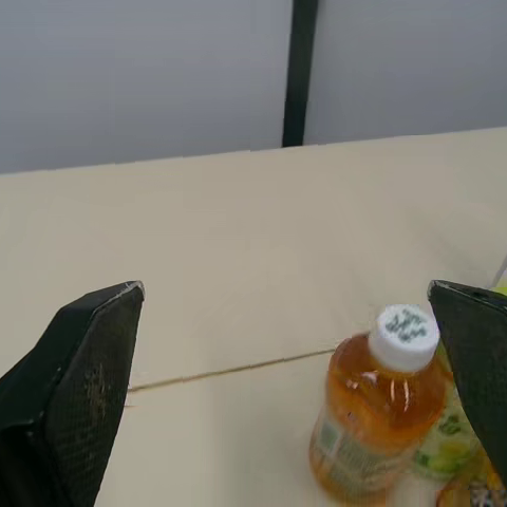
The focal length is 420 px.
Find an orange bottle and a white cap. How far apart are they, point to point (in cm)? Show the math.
Orange bottle: at (385, 385), depth ≈ 20.3 cm
White cap: at (404, 340), depth ≈ 19.0 cm
Gap in the image plane ≈ 2.5 cm
Depth gap = 20.3 − 19.0 = 1.3 cm
Total distance = √(gap in the image plane² + depth gap²) = √(2.5² + 1.3²) = 2.8 cm
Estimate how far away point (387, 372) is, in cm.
20.0
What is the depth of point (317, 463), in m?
0.266
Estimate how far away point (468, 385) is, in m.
0.086
